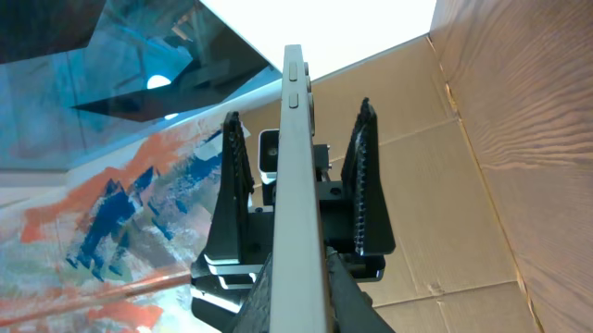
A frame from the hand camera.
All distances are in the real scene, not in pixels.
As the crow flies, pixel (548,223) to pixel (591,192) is 15 centimetres.
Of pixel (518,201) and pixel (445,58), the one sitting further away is pixel (445,58).
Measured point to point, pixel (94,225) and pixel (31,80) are 55 centimetres apart.
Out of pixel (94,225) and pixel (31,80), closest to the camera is pixel (31,80).
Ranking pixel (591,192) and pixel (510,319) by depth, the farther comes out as pixel (510,319).
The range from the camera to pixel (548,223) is 44 centimetres.
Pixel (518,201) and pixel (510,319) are 32 centimetres apart.
